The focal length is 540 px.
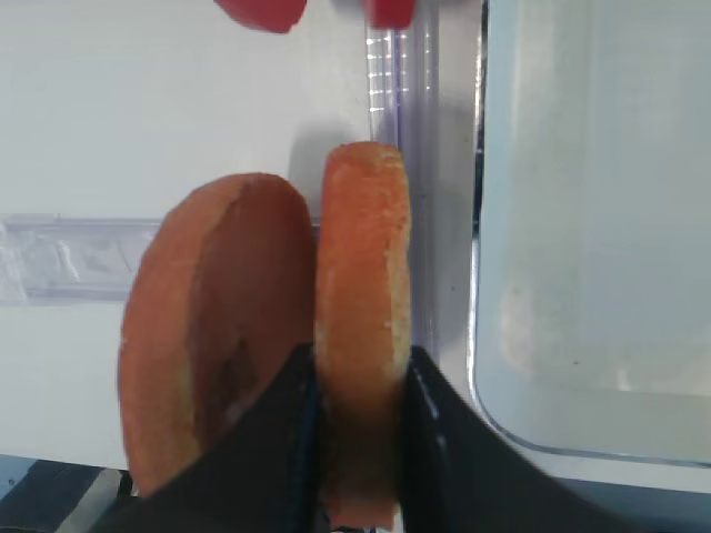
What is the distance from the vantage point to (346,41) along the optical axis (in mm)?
169

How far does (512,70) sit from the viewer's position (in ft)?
0.531

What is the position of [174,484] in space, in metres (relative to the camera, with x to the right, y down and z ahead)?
(-0.022, 0.030, 0.067)

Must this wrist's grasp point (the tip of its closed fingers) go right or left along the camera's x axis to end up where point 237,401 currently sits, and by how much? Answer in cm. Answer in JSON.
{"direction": "left", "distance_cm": 2.8}

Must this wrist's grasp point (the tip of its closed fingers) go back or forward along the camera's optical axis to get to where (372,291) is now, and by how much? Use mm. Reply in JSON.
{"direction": "back", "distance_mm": 24}

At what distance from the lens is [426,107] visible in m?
0.171

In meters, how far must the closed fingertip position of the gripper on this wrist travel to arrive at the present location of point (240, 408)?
0.030

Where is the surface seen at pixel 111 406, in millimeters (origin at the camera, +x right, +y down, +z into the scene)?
(-111, 75, 249)

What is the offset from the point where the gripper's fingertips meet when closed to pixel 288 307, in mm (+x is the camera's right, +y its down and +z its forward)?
(-21, -9, 34)

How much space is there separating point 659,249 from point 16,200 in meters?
0.235

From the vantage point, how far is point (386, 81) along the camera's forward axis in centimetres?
17.1

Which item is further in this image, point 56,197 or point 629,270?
point 56,197

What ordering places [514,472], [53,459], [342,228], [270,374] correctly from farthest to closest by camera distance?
1. [53,459]
2. [270,374]
3. [342,228]
4. [514,472]

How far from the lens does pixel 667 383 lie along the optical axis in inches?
7.47

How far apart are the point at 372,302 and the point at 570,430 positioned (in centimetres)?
12.4

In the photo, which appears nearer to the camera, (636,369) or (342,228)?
(342,228)

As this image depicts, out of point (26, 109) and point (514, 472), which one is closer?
point (514, 472)

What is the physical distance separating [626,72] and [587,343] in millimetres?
90

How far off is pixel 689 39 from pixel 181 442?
163 mm

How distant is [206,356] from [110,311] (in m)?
0.136

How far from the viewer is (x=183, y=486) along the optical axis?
6.6 cm

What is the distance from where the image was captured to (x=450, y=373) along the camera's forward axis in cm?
20.7

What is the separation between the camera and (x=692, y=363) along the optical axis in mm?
185

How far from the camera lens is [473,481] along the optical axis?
6.9 cm

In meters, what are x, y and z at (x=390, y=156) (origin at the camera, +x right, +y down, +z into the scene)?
(0.007, -0.019, 0.121)

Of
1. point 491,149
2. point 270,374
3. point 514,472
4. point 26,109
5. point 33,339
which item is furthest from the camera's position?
point 33,339

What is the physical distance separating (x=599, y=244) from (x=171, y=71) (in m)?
0.152
